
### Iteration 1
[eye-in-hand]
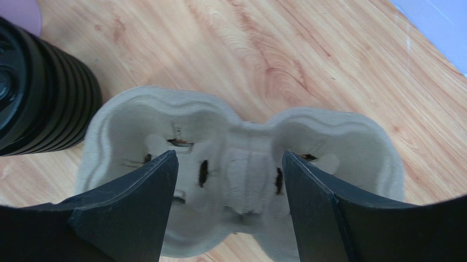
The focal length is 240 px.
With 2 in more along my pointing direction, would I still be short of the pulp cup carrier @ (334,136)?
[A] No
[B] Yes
[A] No

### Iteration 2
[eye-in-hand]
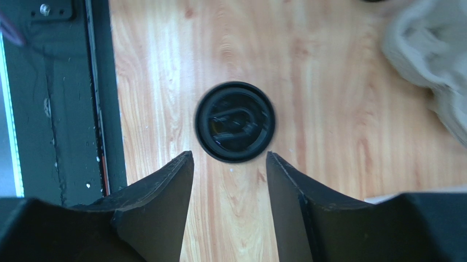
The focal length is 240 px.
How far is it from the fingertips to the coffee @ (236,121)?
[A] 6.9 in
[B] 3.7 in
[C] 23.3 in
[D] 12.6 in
[B] 3.7 in
